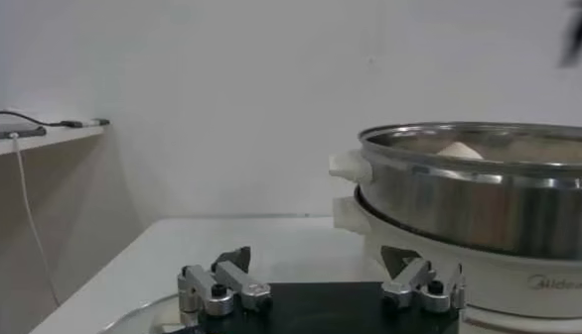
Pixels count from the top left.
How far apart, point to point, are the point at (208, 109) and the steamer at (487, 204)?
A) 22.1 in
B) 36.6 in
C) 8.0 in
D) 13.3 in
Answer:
A
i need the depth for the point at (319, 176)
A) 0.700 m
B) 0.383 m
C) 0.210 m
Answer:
A
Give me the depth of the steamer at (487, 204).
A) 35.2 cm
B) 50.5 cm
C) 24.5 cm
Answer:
C
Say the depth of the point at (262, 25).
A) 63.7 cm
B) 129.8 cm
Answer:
A
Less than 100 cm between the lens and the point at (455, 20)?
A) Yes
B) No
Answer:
A
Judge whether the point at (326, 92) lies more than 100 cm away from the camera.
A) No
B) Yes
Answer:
A
